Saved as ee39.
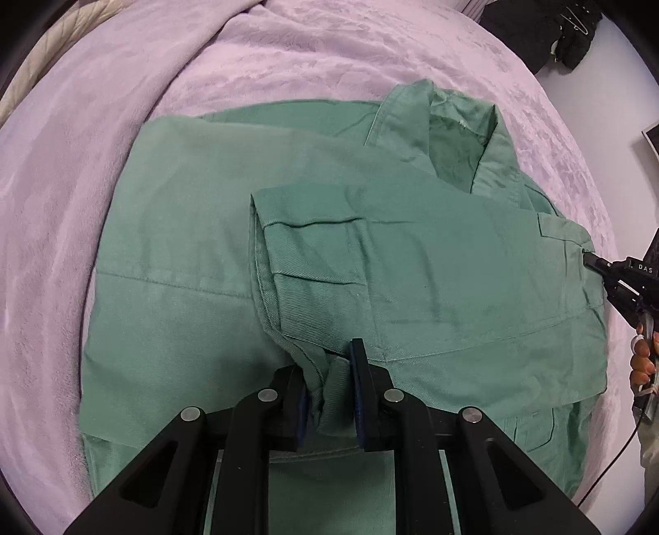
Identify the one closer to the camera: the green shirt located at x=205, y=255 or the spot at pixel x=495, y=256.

The green shirt located at x=205, y=255.

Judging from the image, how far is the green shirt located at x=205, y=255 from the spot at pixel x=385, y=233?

About 9.4 centimeters.

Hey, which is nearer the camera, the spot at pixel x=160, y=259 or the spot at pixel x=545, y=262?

The spot at pixel x=160, y=259.

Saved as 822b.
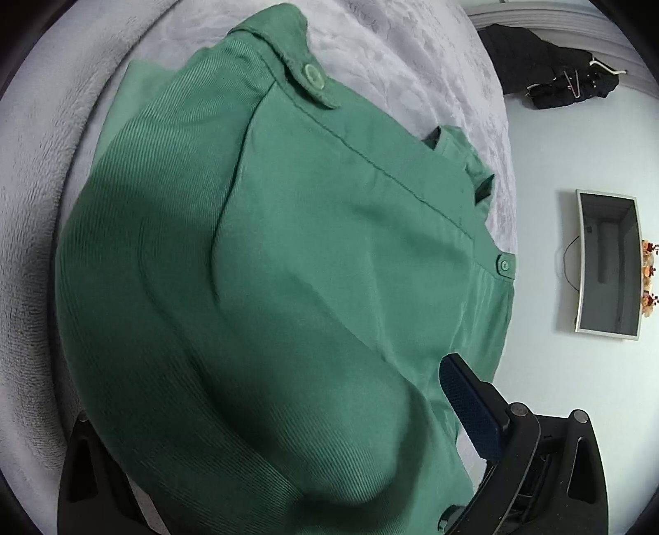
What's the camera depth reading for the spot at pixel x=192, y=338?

About 6.2 centimeters.

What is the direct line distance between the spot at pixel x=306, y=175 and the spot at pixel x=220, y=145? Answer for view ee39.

About 5.8 centimeters.

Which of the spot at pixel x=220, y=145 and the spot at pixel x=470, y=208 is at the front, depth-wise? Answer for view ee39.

The spot at pixel x=220, y=145.

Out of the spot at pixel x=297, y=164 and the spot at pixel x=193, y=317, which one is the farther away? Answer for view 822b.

The spot at pixel x=297, y=164.

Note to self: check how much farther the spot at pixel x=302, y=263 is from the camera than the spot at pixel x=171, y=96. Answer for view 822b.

About 4.7 centimeters.

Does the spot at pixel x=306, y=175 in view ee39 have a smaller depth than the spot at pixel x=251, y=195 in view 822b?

No.

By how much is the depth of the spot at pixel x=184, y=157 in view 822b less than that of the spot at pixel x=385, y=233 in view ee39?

7.5 centimeters.

